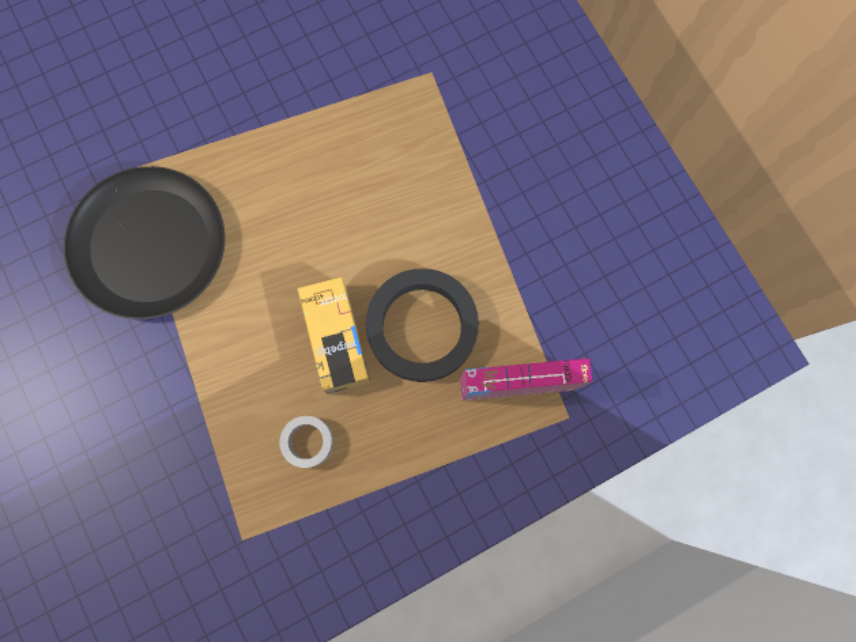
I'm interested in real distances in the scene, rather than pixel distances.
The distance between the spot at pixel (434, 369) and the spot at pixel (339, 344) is 9 cm.
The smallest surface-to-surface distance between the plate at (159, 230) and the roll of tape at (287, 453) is 15 cm.
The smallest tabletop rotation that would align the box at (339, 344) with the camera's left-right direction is 75 degrees.
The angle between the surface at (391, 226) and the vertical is 90 degrees.
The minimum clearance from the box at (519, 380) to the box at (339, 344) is 9 cm.
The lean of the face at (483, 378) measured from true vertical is 90 degrees.
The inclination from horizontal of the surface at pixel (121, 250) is 0 degrees.
